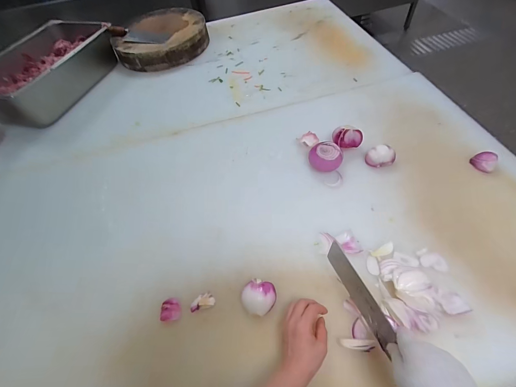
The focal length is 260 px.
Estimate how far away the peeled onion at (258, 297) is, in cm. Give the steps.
Endpoints: (258, 279), (258, 315)
True span ≈ 7.1 cm
Span in pixels = 315 - 279 = 36 px
Distance = focal length · true span / span in pixels = 260 · 7.1 / 36 = 51.3 cm
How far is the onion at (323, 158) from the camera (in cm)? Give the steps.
Endpoints: (308, 156), (343, 156)
True span ≈ 9.1 cm
Span in pixels = 343 - 308 = 35 px
Distance = focal length · true span / span in pixels = 260 · 9.1 / 35 = 67.6 cm
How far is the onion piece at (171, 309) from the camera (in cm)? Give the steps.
Endpoints: (170, 297), (170, 321)
True span ≈ 4.7 cm
Span in pixels = 321 - 297 = 24 px
Distance = focal length · true span / span in pixels = 260 · 4.7 / 24 = 50.9 cm
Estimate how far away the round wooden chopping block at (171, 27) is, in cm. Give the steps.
Endpoints: (115, 53), (207, 27)
True span ≈ 42.0 cm
Span in pixels = √((207 - 115)² + (53 - 27)²) = 96 px
Distance = focal length · true span / span in pixels = 260 · 42.0 / 96 = 113.8 cm
